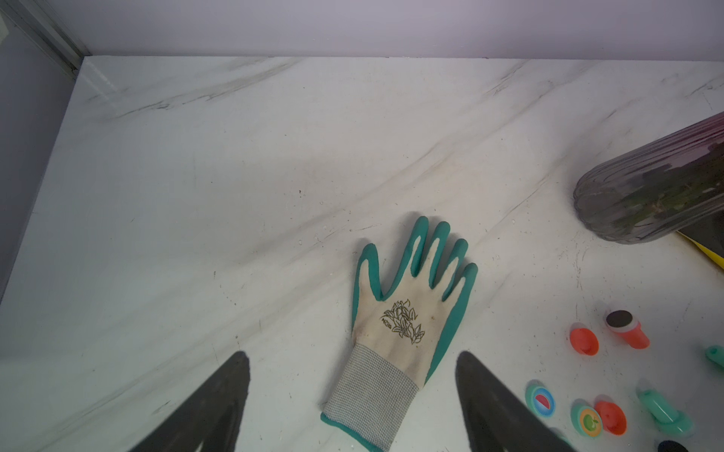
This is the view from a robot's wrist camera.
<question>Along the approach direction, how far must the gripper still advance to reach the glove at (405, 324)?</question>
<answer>5.2 in</answer>
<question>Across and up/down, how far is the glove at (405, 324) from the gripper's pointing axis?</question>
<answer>right: 2.1 in / down: 4.8 in</answer>
